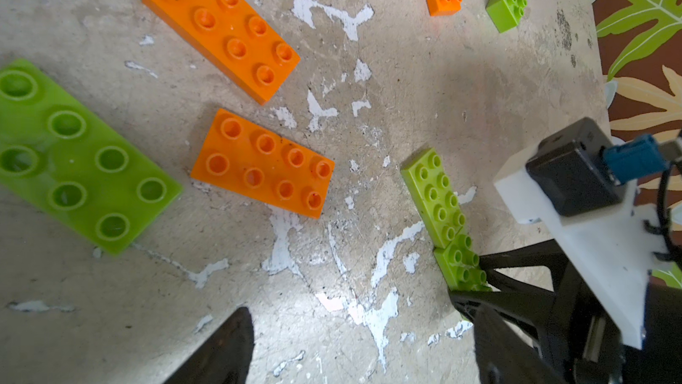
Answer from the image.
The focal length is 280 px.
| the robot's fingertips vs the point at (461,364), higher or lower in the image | Higher |
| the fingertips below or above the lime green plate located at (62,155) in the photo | Below |
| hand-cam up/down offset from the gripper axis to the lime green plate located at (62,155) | Up: 5 centimetres |
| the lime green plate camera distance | 10 centimetres |
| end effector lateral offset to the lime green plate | Left: 10 centimetres |
